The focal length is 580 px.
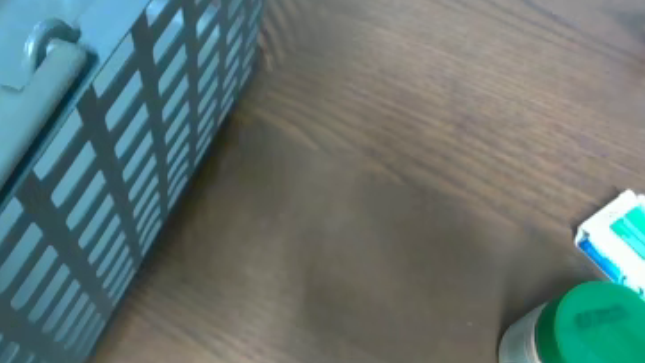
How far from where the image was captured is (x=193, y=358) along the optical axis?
376 millimetres

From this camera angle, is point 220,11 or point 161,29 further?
point 220,11

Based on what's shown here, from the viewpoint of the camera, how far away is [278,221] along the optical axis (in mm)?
428

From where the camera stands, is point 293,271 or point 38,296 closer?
point 38,296

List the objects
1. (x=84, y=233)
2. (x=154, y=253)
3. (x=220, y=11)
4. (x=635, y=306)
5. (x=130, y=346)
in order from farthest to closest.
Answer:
(x=154, y=253), (x=130, y=346), (x=635, y=306), (x=220, y=11), (x=84, y=233)

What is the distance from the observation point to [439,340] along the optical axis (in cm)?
40.2

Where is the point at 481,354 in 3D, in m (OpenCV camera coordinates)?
(0.105, 0.116, 0.402)

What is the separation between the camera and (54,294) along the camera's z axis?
0.23 meters

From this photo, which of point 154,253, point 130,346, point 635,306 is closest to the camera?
point 635,306

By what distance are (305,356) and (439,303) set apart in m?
0.10

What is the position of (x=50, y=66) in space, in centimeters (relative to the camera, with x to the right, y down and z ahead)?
(-7.1, -3.0, 14.4)

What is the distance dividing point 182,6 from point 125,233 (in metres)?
0.12

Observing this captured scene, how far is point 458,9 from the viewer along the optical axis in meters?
0.54

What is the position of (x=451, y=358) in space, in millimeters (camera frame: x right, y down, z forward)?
(84, 118, 398)

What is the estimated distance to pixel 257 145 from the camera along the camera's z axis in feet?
1.50

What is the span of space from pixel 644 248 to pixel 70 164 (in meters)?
0.41

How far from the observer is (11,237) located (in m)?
0.17

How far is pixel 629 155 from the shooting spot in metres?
0.49

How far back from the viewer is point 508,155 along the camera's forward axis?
476 millimetres

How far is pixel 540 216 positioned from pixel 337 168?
154mm

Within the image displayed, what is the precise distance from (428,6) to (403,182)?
0.602 ft

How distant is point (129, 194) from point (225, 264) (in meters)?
0.15

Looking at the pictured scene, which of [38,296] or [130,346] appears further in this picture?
[130,346]
